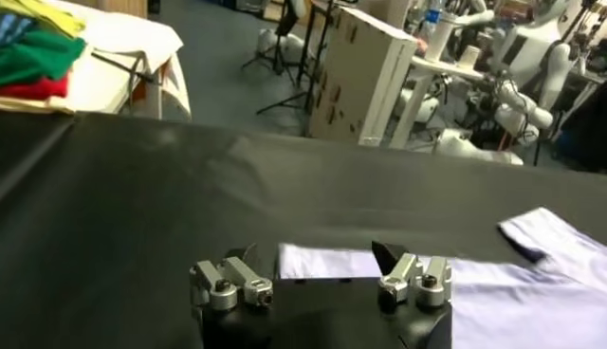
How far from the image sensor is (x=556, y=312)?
0.339 metres

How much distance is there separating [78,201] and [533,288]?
508mm

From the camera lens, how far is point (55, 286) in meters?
0.240

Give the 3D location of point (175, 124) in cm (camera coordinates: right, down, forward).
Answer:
(-19.1, -7.6, 46.4)

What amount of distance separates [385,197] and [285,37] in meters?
3.405

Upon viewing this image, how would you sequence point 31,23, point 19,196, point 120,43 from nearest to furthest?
point 19,196 < point 31,23 < point 120,43

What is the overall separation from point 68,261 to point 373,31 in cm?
130.4

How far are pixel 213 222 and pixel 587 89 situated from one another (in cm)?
429.8

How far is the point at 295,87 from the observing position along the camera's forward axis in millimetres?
3032

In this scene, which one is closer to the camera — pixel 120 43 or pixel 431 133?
pixel 120 43

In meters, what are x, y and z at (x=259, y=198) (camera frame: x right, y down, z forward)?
(-0.053, 0.028, 0.376)

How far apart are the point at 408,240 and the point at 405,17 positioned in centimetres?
226.4

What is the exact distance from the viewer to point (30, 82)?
404 millimetres

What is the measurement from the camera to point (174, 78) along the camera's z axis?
0.980 meters

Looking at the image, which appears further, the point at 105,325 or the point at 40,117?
the point at 40,117

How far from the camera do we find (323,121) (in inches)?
70.50

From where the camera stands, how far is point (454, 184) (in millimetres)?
512

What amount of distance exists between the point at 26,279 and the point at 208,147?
244mm

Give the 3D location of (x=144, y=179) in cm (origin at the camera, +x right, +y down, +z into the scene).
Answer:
(-18.4, 0.5, 35.8)

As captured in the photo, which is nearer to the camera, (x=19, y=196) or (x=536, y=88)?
(x=19, y=196)

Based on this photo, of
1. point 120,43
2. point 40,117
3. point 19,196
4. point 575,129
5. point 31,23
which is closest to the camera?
point 19,196

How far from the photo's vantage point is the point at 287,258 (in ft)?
1.023

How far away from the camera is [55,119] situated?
0.410 metres
